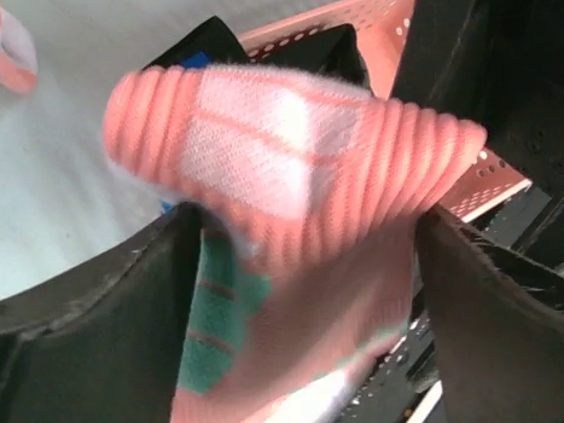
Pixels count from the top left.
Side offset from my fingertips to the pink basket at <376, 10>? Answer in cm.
right: 6.2 centimetres
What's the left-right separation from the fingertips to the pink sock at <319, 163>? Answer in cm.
right: 0.3 centimetres
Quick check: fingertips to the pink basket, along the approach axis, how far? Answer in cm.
~33.2 centimetres
